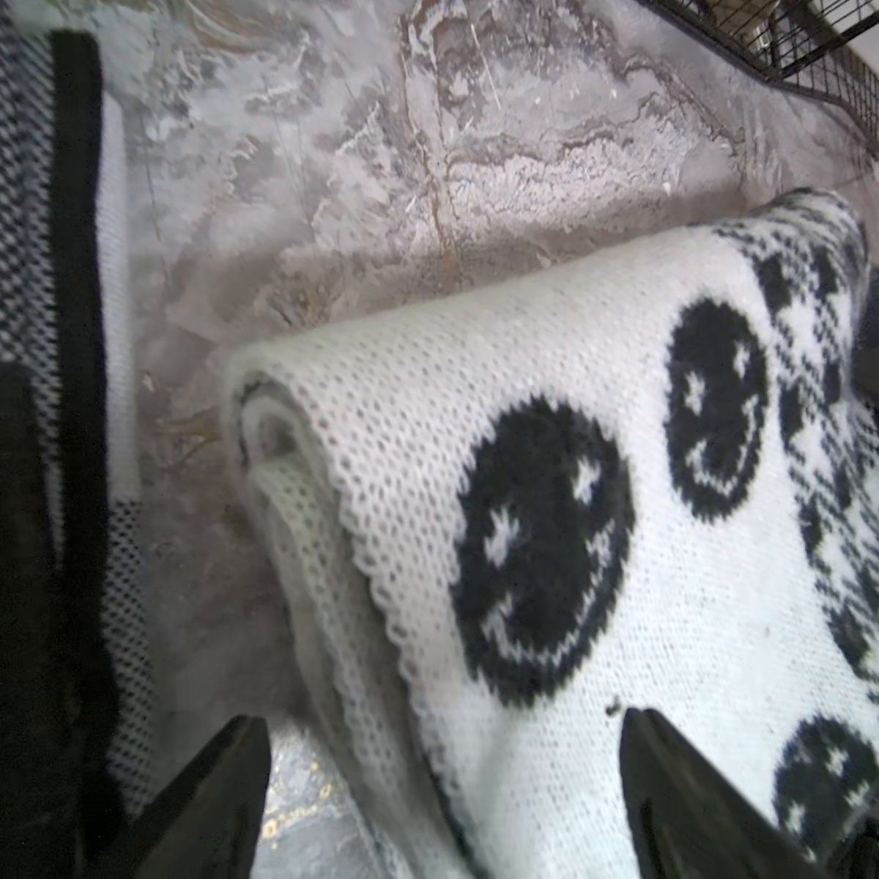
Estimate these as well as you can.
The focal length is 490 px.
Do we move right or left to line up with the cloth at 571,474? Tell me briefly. Confirmed: right.
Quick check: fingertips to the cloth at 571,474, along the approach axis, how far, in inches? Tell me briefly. Close to 1.4 inches.
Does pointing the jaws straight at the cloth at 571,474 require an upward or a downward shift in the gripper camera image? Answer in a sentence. Go up.
